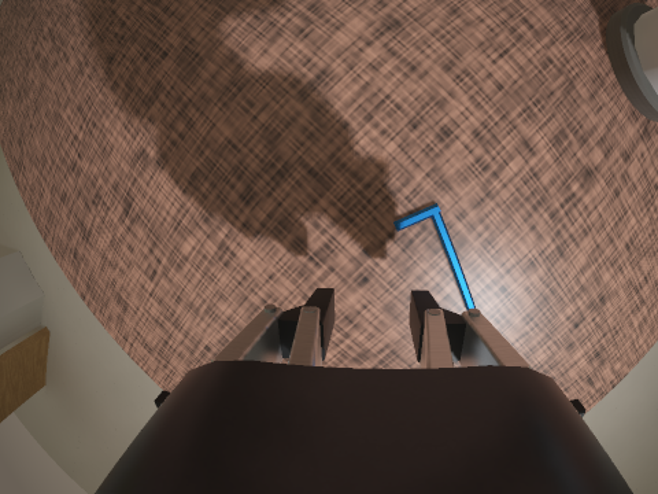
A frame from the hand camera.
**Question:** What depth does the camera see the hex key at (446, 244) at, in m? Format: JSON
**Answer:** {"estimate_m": 0.159}

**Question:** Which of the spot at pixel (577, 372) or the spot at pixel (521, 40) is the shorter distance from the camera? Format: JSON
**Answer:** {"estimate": "spot at pixel (521, 40)"}

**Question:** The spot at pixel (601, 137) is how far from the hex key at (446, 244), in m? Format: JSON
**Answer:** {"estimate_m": 0.128}

